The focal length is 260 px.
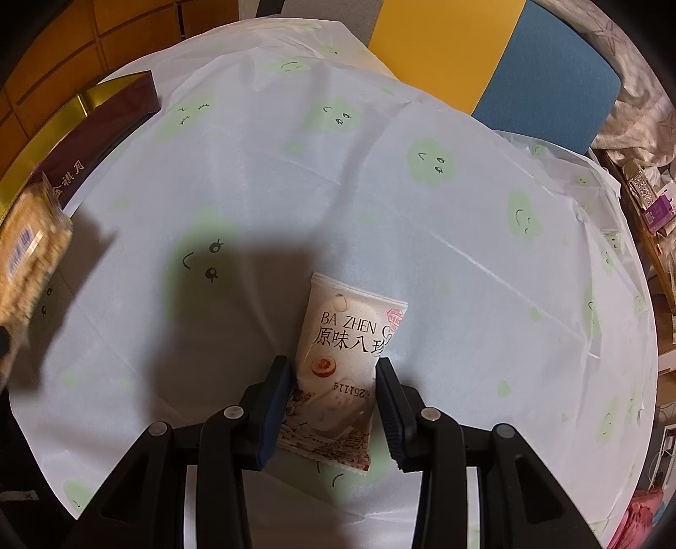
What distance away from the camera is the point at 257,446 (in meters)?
0.07

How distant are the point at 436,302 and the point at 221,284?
4.70 inches

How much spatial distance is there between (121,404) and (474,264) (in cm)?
23.1

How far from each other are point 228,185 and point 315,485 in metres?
0.18

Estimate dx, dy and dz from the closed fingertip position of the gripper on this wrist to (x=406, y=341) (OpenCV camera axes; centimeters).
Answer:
(3.8, -1.2, 0.2)

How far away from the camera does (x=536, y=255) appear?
168 mm

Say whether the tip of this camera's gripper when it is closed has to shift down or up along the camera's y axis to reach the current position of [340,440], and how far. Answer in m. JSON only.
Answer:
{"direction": "down", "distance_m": 0.029}

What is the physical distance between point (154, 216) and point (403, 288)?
0.16 meters

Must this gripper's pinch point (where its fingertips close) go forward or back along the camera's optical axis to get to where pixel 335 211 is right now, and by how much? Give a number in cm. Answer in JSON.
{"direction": "forward", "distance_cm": 2.4}

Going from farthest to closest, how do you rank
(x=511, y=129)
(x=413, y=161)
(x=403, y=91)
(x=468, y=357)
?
(x=511, y=129), (x=403, y=91), (x=413, y=161), (x=468, y=357)

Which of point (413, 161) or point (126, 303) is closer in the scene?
point (126, 303)

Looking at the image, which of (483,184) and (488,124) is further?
(488,124)

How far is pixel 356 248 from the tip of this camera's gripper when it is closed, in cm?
6.6

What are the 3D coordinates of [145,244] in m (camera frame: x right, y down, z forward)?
(-0.115, -0.031, 0.130)

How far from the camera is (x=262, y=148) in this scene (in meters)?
0.17

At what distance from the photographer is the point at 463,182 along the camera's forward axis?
0.601ft

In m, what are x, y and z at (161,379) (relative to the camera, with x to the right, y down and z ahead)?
(-0.086, 0.043, 0.106)

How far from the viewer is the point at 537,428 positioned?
117 mm

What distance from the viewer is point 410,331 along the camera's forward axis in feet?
0.44

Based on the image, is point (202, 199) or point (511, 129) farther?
point (511, 129)

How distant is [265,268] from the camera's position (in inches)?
5.31

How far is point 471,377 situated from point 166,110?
0.35 m

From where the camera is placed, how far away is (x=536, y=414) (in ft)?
0.40

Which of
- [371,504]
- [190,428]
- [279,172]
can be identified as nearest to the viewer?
[190,428]

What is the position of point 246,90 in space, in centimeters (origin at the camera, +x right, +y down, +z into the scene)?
(-8.6, -20.8, 19.3)

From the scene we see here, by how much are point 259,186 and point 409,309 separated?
4.68 inches

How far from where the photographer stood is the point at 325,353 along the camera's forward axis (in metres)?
0.11
